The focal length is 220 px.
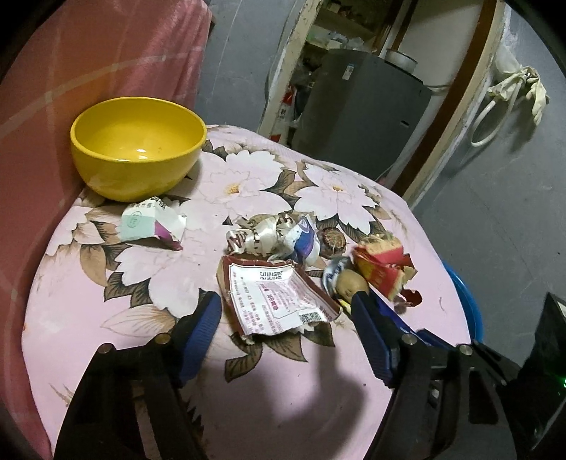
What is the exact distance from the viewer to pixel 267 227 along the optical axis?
0.555 feet

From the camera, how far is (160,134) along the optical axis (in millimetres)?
205

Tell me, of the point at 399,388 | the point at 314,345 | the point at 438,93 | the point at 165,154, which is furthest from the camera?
the point at 438,93

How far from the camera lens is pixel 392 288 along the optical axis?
0.14 m

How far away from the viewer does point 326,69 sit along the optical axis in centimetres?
100.5

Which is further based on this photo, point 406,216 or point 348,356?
point 406,216

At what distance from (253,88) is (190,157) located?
48.7 cm

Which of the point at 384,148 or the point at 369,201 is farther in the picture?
the point at 384,148

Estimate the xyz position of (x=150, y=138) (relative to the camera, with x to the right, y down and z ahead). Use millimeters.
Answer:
(-158, -119, 202)

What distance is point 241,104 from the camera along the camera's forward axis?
530 millimetres

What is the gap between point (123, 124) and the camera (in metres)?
0.17

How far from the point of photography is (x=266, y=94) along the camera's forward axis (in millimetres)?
519

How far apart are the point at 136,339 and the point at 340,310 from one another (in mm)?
116

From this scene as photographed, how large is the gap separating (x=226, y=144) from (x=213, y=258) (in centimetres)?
15.9

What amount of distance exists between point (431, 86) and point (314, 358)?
1451mm

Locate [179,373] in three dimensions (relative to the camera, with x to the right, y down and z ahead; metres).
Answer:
(-0.037, 0.047, 0.059)

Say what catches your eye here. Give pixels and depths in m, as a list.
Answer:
- small green-and-white carton [152, 219]: 0.139 m
- empty yellow bowl [138, 149]: 0.198 m
- flattened brown-and-white wrapper [279, 294]: 0.122 m
- pink floral cloth [117, 318]: 0.096 m

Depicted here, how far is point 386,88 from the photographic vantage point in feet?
2.61
